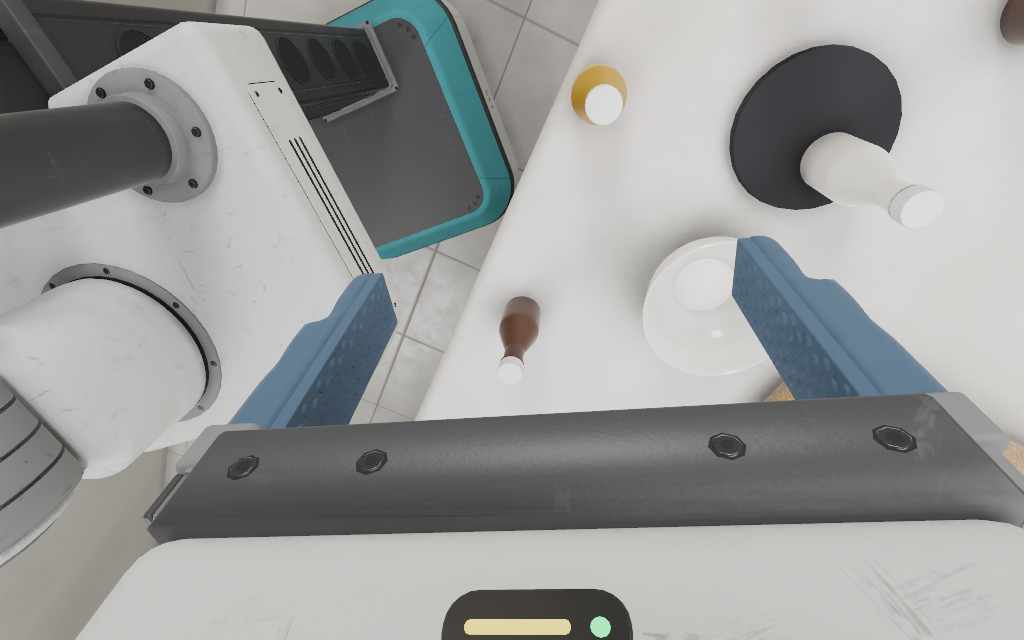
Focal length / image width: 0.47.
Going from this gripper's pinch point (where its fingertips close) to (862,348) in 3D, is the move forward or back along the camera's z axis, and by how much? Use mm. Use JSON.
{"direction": "back", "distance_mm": 64}

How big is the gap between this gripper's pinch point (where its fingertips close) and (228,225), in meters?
0.324

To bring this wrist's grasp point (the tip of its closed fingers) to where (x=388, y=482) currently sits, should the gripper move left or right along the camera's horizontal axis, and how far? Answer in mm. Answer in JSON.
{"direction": "left", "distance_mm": 31}

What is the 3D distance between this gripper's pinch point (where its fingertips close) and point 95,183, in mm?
290

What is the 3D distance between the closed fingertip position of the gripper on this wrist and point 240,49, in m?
0.341

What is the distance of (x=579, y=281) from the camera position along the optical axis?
694mm

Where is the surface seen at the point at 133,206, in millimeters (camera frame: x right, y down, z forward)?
(-290, -87, 384)

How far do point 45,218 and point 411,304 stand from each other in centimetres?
117.4

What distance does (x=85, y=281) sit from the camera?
40.6 cm

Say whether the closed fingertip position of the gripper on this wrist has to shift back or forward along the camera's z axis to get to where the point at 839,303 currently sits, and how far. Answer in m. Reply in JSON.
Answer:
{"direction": "back", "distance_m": 0.049}

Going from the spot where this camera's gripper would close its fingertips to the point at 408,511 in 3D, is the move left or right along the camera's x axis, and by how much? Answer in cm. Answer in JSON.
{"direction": "left", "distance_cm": 2.7}

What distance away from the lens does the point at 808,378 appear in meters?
0.108

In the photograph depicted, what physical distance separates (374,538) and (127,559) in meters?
2.734

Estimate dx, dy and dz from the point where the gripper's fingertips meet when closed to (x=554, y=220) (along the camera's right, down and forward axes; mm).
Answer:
(42, -118, 495)

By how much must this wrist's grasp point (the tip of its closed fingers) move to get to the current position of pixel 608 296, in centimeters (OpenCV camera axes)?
(12.1, -2.1, 53.7)

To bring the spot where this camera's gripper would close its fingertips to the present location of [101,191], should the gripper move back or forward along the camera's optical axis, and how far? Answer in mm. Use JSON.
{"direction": "forward", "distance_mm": 135}

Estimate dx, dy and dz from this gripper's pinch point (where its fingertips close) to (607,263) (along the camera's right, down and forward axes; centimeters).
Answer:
(11.5, -6.4, 51.4)

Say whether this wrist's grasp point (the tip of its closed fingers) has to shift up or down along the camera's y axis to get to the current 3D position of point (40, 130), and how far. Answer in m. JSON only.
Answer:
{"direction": "up", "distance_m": 0.087}

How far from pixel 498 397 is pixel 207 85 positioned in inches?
22.64

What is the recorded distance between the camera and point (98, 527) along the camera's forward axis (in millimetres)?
1746
